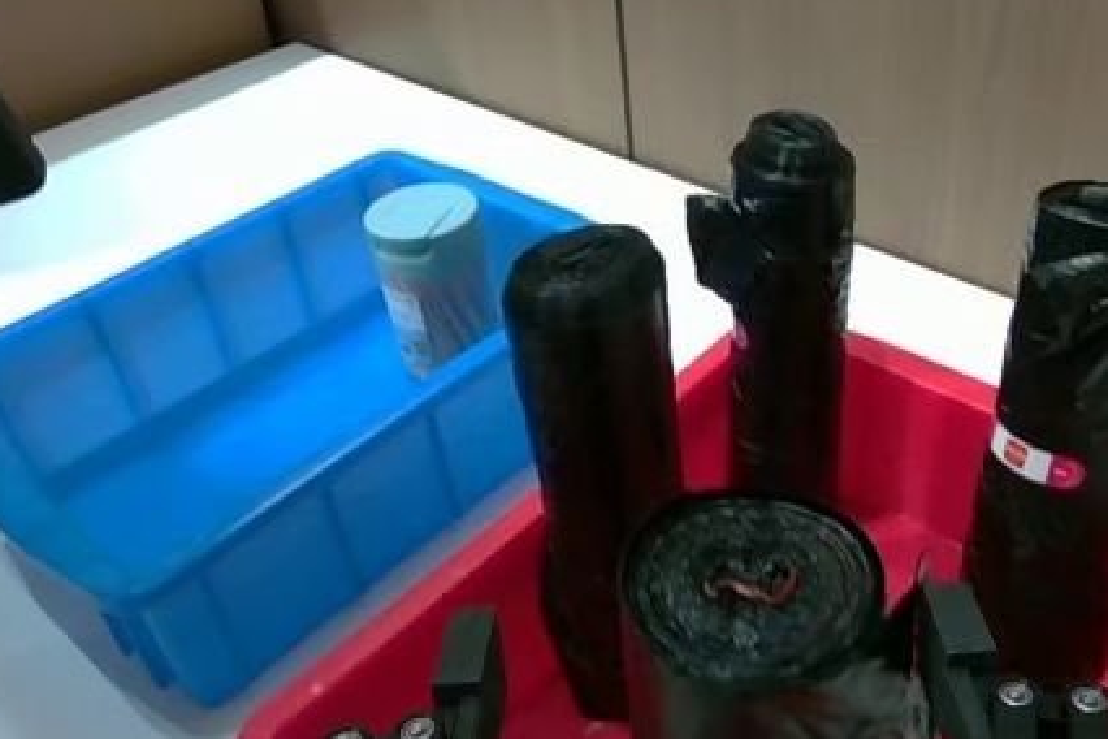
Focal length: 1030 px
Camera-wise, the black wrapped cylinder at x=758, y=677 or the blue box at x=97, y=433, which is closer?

The black wrapped cylinder.

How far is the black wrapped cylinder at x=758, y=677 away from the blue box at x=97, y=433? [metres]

Around 0.38 m.

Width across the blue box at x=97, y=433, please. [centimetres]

Around 24 cm.

